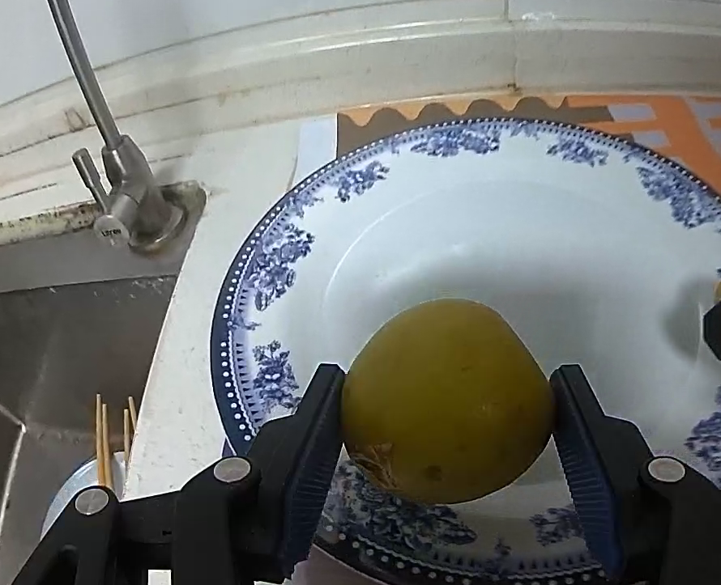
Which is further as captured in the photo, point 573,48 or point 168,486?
point 573,48

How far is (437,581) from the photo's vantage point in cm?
11.2

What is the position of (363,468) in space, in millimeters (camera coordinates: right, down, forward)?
(0, 39, 106)

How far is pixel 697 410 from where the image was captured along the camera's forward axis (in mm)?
130

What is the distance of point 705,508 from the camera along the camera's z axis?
5.9 centimetres

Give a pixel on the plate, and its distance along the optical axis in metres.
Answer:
(685, 193), 0.185 metres

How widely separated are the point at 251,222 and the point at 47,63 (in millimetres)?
227

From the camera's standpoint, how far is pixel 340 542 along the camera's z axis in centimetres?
12.3

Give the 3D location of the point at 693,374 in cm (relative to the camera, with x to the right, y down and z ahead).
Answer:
(11.1, 3.1, 14.0)

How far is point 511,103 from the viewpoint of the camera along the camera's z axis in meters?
0.260

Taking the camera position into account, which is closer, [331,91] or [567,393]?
[567,393]

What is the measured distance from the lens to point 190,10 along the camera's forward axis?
0.871 feet

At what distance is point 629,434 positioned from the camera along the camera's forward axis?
8.2 centimetres

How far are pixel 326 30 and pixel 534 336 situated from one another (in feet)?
0.721

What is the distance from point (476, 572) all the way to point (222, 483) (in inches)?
2.91

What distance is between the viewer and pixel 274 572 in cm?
7.0

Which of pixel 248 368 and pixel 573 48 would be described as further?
pixel 573 48

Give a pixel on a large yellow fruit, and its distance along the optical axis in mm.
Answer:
(448, 401), 95 mm

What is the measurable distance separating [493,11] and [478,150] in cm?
10.4
